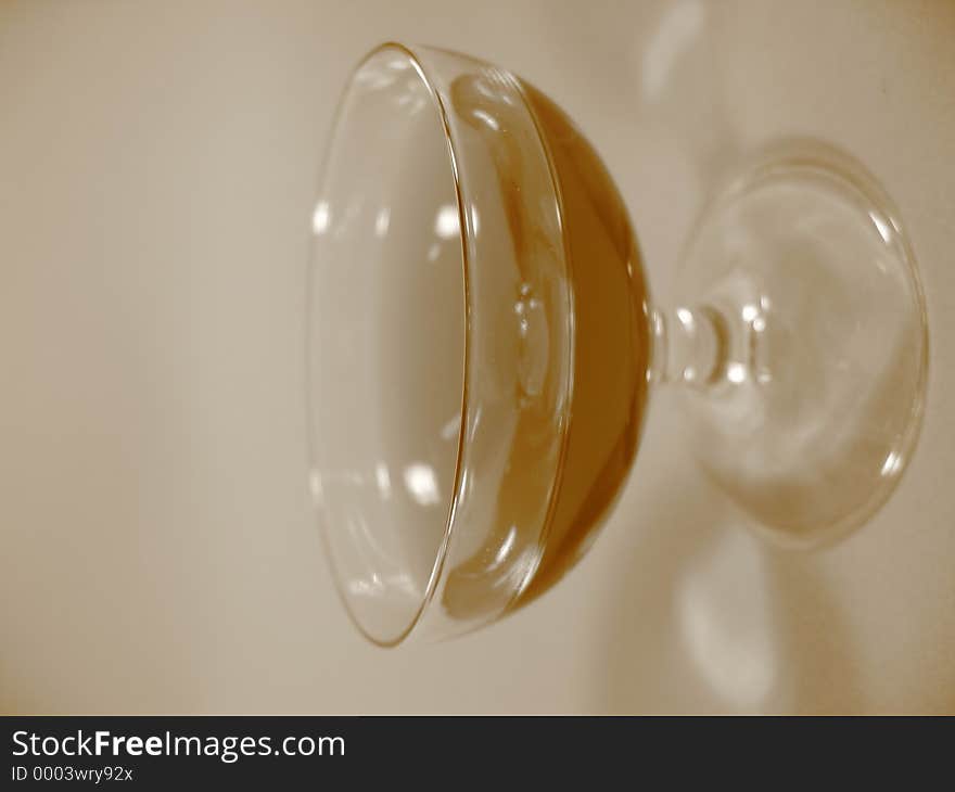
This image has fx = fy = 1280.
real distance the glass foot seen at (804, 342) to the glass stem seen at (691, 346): 2 centimetres
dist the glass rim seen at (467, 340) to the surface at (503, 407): 1 centimetre
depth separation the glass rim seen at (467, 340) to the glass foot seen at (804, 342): 6 centimetres
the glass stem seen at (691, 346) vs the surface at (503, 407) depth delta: 6 centimetres
